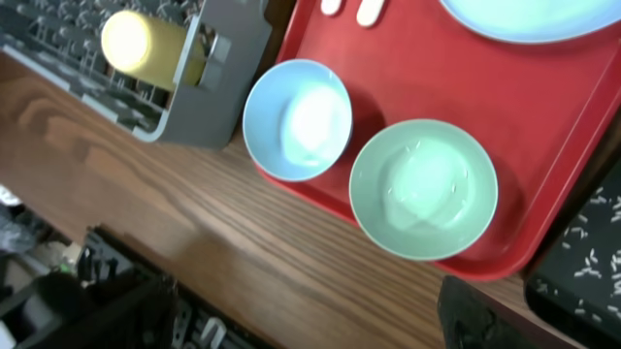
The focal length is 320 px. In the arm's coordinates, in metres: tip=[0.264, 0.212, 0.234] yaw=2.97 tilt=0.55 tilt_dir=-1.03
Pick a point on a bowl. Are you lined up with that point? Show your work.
Bowl: pixel (423, 182)
Where the gripper would land: (397, 205)
Error right in the image: about 0.025 m
Error up in the image: about 0.023 m
Image right, in the arm's axes = (cos(yaw), sin(yaw)) = (cos(2.97), sin(2.97)) = (-0.985, 0.171)
Image up, in the arm's axes = (-sin(yaw), cos(yaw)) = (-0.171, -0.985)
Move = error right * image right + error up * image up = 0.025 * (-0.985, 0.171) + 0.023 * (-0.171, -0.985) = (-0.029, -0.018) m
New position = tip + move = (0.264, 0.212) + (-0.029, -0.018) = (0.235, 0.194) m
Length of the move = sqrt((-0.029)^2 + (-0.018)^2) = 0.034 m
Lined up (within 0.02 m)? 0.034 >= 0.02, so no
